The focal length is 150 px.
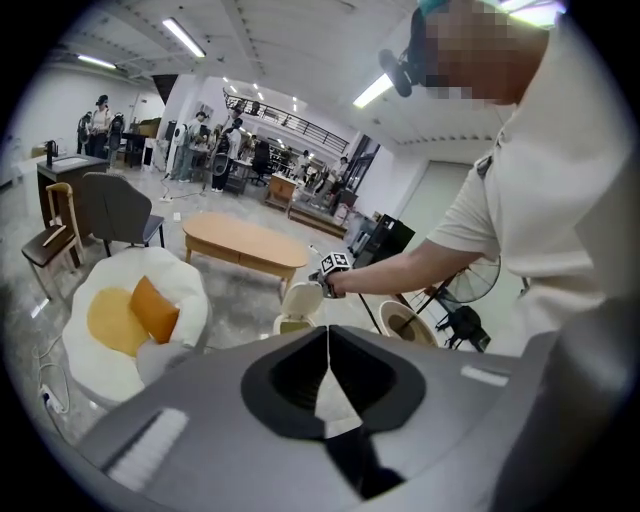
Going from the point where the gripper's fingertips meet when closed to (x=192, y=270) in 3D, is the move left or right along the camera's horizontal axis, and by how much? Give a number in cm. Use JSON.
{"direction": "left", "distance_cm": 68.9}

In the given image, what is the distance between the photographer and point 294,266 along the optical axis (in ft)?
3.40

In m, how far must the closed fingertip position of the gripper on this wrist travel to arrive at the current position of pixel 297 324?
0.70

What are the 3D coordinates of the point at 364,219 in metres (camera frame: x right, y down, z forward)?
(0.880, -0.723, 3.036)

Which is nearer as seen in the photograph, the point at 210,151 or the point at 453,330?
the point at 453,330

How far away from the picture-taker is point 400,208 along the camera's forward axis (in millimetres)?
3094

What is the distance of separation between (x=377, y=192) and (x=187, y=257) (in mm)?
4333

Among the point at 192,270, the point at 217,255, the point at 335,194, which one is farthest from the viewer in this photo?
the point at 335,194

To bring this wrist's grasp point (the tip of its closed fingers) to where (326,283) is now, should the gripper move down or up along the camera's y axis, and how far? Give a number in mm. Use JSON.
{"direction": "down", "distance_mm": 55}

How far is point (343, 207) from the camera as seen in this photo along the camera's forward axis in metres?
3.88

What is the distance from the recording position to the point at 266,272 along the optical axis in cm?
103.7

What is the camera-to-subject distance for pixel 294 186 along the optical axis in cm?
323.4

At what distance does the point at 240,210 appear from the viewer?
2.51 m

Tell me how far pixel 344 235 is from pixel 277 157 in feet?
11.92

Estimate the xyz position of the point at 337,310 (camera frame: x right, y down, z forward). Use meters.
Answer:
(0.158, 0.585, 1.502)

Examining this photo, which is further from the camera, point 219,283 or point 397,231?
point 397,231

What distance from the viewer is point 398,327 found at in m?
1.55

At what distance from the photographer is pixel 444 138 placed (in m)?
1.93

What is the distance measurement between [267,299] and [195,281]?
0.68 m

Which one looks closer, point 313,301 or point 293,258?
point 313,301

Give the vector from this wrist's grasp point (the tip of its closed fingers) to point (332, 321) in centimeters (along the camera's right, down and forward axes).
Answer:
(8.8, 58.2, 123.5)

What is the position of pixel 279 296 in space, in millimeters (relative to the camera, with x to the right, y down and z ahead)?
(-389, 388, 1319)

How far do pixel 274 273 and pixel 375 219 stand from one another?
3048 mm

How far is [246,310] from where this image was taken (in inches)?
41.07

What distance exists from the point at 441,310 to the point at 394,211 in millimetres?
2277

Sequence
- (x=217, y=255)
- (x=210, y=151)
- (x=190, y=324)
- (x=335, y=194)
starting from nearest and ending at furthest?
1. (x=190, y=324)
2. (x=217, y=255)
3. (x=210, y=151)
4. (x=335, y=194)

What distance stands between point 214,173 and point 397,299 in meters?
4.12
